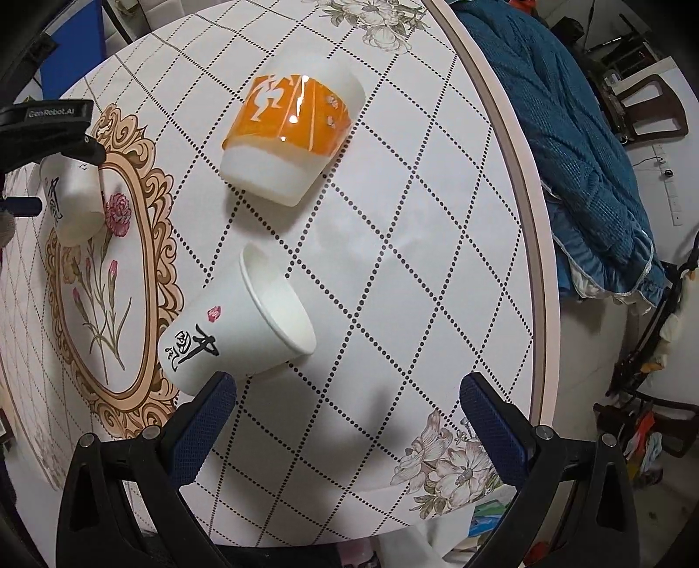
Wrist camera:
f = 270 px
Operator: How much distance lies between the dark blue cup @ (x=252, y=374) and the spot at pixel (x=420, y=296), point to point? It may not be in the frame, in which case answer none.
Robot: none
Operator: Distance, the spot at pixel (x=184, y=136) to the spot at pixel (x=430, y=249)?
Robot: 0.225 meters.
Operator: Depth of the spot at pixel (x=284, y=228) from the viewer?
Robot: 0.183 meters.
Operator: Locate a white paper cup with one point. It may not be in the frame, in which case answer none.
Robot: (x=238, y=326)
